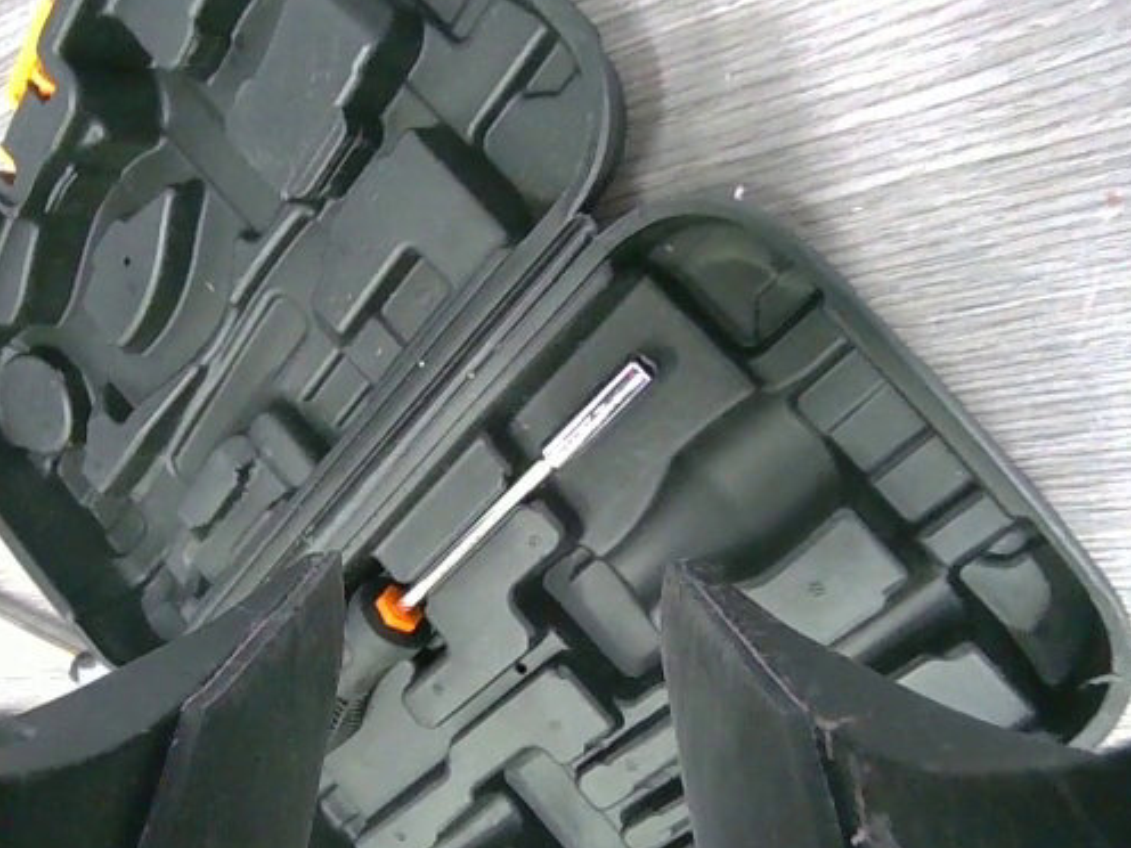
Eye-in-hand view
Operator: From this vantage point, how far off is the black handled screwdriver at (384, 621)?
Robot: 9.9 inches from the camera.
